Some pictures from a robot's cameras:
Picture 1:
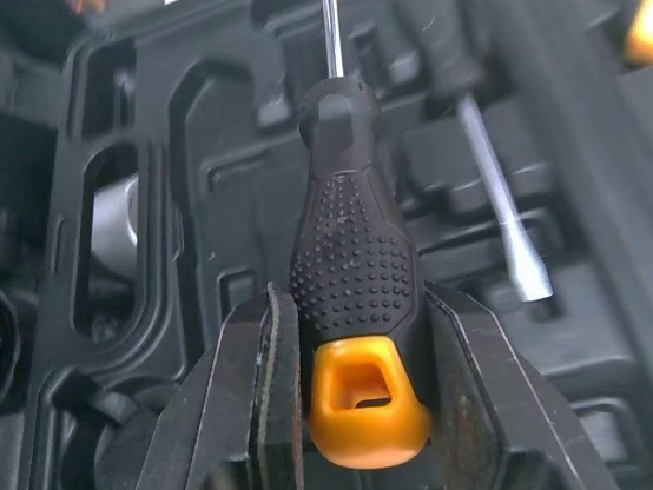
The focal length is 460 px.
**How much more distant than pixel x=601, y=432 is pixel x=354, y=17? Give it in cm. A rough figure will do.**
7

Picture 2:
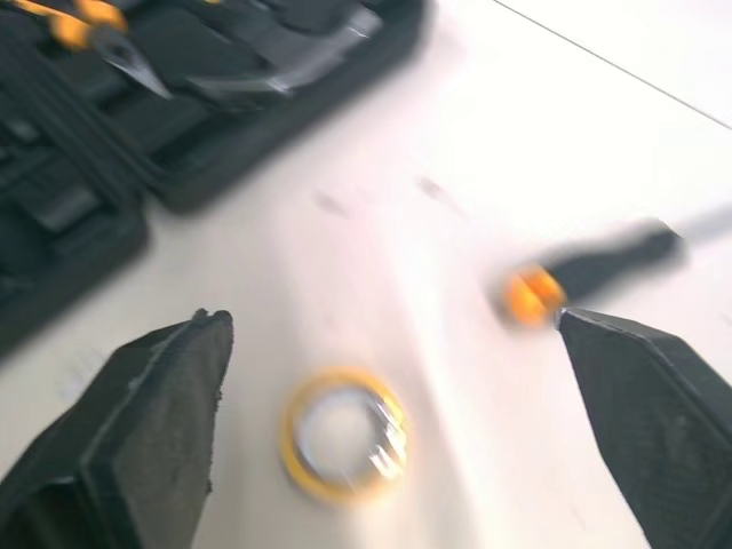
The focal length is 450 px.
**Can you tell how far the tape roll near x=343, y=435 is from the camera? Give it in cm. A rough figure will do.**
17

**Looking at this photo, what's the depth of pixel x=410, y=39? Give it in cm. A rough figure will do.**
25

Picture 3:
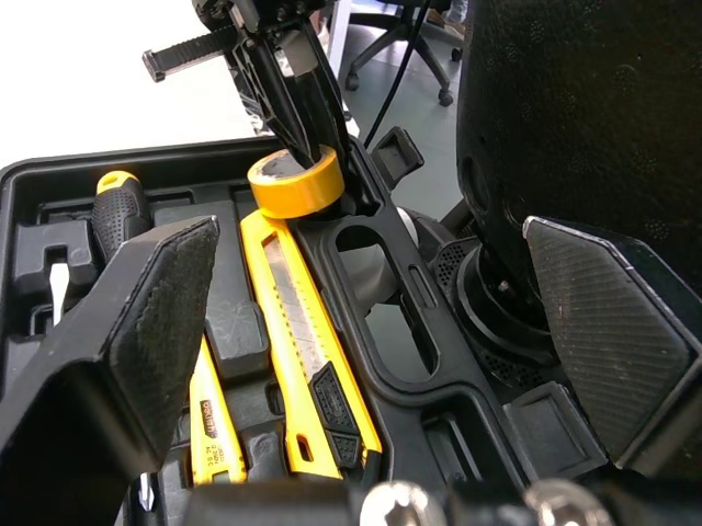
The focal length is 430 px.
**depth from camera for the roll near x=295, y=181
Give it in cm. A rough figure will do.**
20

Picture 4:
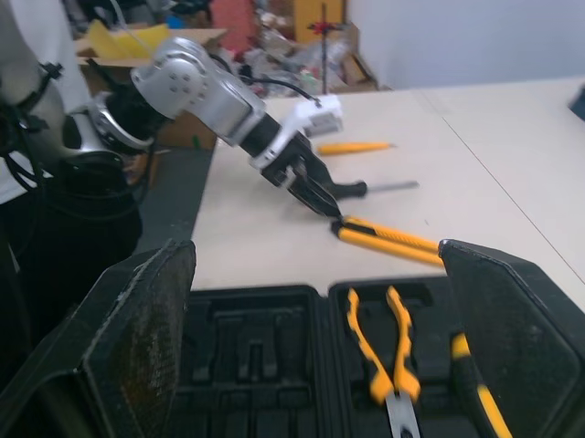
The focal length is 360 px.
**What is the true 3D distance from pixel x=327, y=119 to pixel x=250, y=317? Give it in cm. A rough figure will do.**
21

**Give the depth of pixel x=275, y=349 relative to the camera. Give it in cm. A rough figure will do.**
28

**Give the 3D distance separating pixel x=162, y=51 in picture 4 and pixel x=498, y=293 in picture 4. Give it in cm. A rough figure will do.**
34

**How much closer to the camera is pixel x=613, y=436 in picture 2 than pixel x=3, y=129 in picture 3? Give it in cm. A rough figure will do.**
19

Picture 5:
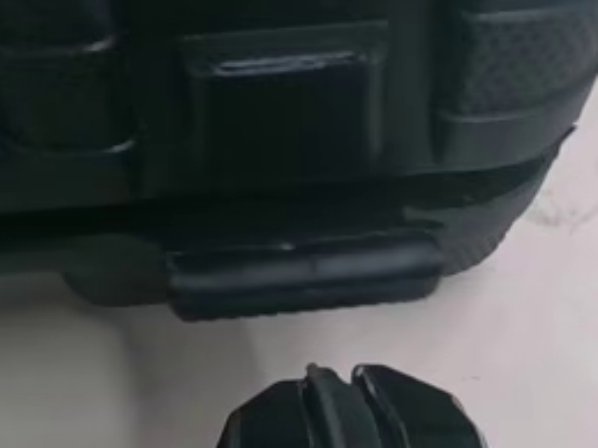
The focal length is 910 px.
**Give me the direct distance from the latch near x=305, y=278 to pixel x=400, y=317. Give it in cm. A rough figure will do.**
3

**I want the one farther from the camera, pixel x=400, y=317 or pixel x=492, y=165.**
pixel x=400, y=317

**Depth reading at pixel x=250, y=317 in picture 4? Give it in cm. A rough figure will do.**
30

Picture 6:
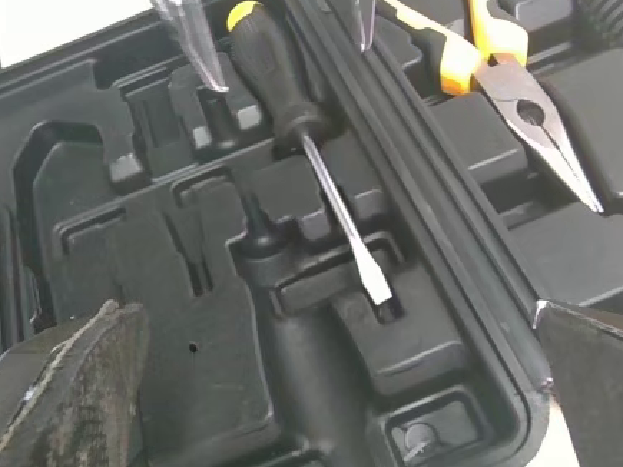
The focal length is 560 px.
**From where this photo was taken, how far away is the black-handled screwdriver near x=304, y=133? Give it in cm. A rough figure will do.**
20

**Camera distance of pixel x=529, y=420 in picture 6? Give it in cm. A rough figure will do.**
14

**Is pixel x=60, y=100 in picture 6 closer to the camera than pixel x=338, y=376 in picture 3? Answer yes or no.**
no

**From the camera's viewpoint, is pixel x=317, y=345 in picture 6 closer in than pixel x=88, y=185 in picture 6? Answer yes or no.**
yes

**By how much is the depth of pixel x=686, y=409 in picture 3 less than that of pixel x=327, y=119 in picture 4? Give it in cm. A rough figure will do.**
31

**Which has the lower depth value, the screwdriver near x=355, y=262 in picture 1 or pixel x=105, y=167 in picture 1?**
screwdriver near x=355, y=262 in picture 1

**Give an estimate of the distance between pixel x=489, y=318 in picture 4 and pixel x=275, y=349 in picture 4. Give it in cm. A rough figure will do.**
22

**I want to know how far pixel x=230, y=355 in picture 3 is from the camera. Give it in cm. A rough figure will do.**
18

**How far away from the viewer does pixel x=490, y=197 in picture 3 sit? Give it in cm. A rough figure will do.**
22

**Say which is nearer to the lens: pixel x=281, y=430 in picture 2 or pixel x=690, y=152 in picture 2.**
pixel x=281, y=430 in picture 2

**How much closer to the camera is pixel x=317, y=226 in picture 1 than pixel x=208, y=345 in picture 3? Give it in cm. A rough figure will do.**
9

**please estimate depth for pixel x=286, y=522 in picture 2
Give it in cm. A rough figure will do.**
16

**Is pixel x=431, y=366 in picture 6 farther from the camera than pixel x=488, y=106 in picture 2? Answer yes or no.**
no

